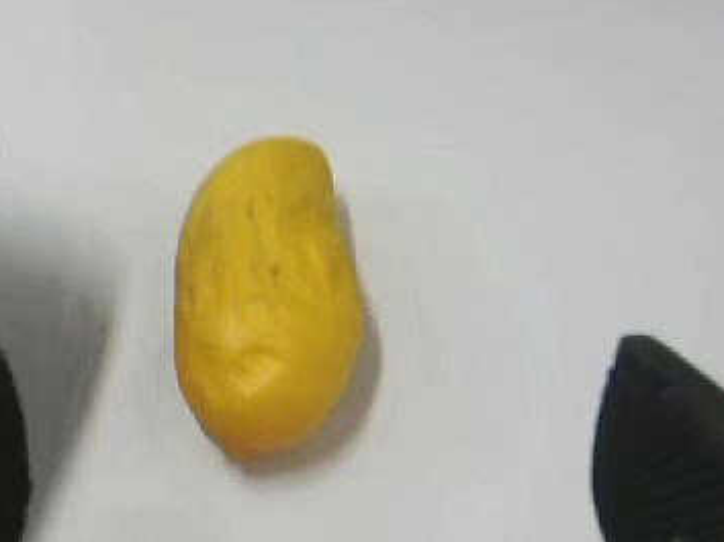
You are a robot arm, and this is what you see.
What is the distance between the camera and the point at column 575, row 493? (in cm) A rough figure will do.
The point at column 575, row 493 sits about 33 centimetres away.
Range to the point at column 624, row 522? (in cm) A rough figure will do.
It's about 12 centimetres away.
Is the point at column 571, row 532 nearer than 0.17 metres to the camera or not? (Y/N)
N
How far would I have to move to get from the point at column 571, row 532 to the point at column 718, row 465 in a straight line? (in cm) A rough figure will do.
24 centimetres
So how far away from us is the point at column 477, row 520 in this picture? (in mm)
I'd say 322 millimetres.
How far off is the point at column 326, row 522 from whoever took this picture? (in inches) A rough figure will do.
I'd estimate 12 inches.
